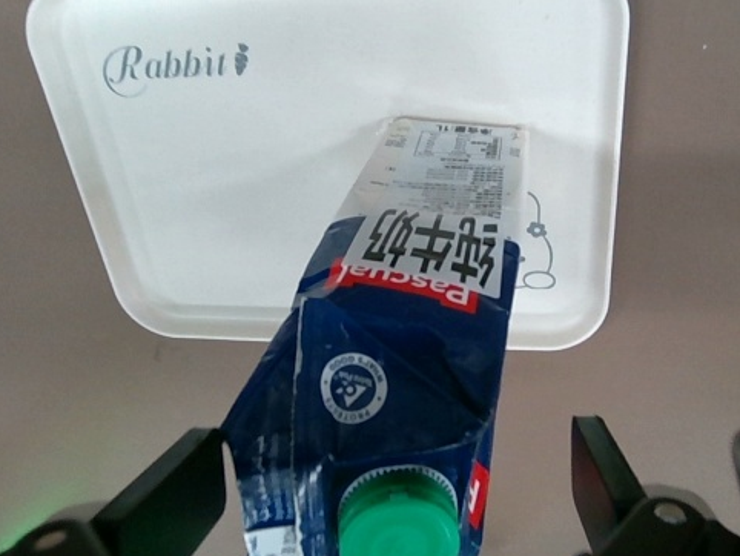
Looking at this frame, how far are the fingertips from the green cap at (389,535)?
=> 0.044 metres
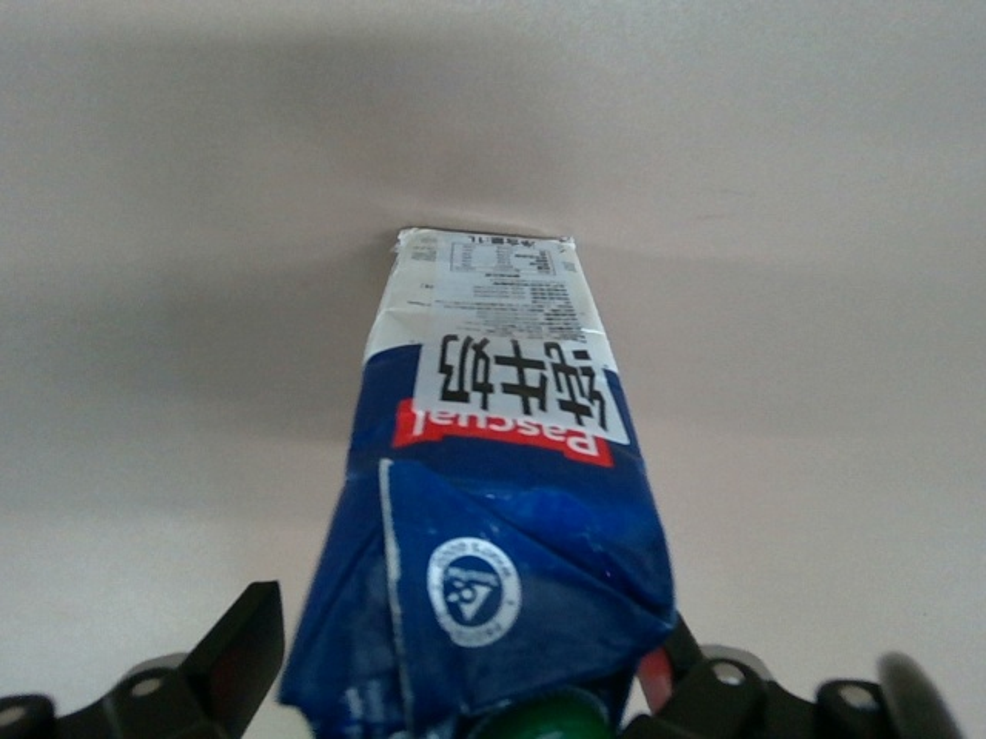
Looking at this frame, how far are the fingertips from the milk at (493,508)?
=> 0.060 metres
